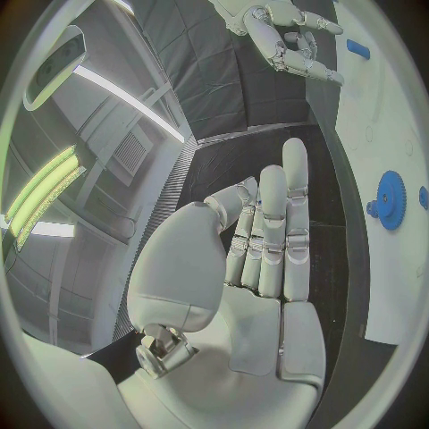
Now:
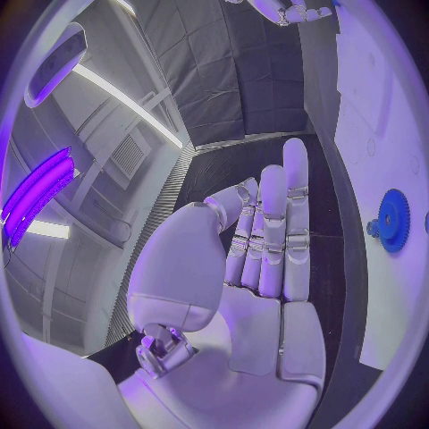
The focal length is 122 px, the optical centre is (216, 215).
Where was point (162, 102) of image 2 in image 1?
[162, 97]
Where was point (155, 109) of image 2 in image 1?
[155, 105]
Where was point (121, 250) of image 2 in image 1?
[127, 246]
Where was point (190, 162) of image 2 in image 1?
[193, 155]
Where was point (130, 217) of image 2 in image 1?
[135, 213]
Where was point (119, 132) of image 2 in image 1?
[120, 130]
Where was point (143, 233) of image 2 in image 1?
[147, 228]
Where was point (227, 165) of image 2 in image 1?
[230, 158]
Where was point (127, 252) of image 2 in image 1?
[132, 248]
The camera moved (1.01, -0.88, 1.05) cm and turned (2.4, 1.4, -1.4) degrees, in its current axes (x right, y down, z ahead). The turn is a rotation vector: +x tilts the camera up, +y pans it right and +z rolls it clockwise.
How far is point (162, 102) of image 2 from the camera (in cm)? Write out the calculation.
Match in image 1: (162, 97)
Lens distortion: too large to triangulate
Depth by eye ≈ 174.3 cm
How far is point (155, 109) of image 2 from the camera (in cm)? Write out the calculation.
Match in image 1: (155, 105)
Lens distortion: too large to triangulate
Depth by eye ≈ 170.1 cm
